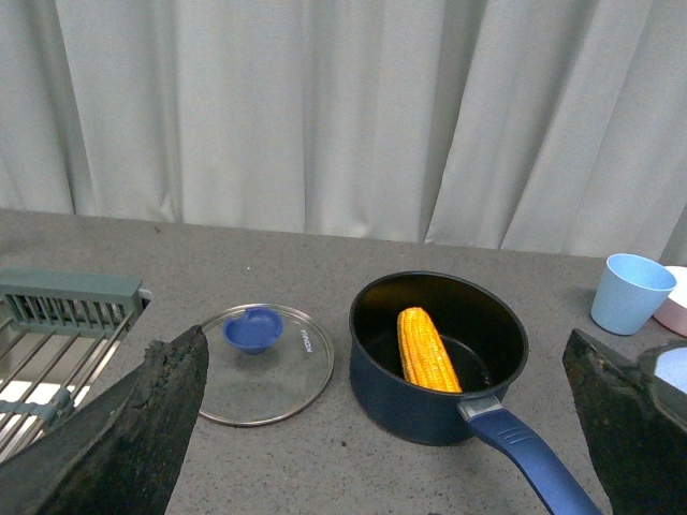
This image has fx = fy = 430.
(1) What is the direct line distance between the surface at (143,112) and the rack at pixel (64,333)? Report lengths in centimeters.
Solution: 33.6 centimeters.
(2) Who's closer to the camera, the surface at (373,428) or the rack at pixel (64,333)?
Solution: The surface at (373,428).
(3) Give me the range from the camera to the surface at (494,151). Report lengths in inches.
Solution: 24.5 inches.
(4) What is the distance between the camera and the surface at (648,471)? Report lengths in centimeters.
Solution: 7.4 centimeters.
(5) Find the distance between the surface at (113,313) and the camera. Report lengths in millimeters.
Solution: 587 millimeters.
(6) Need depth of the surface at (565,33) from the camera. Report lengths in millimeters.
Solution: 547 millimeters.
